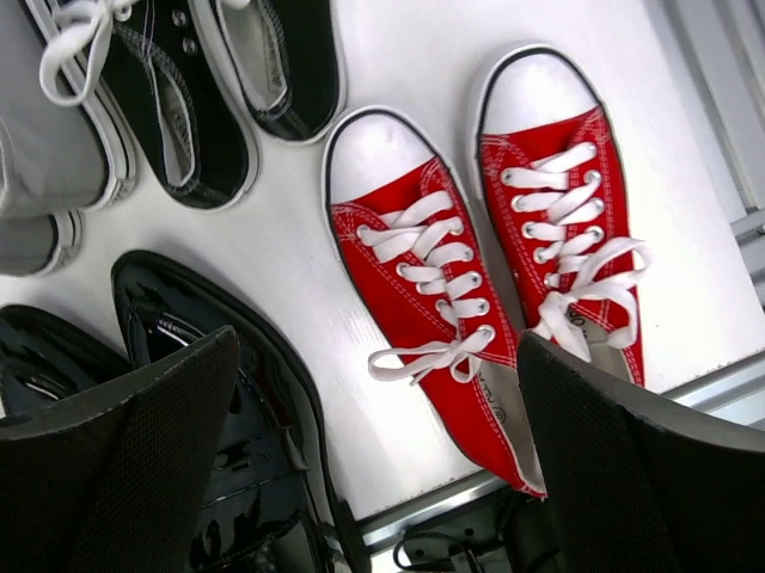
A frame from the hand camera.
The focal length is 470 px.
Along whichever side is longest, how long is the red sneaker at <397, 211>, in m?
I'd say 0.220 m.
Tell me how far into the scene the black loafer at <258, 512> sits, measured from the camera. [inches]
Depth: 10.2 in.
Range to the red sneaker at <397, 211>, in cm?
Maybe 27.3 cm.
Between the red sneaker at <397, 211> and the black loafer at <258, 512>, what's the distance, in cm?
About 18.7 cm, straight-line.
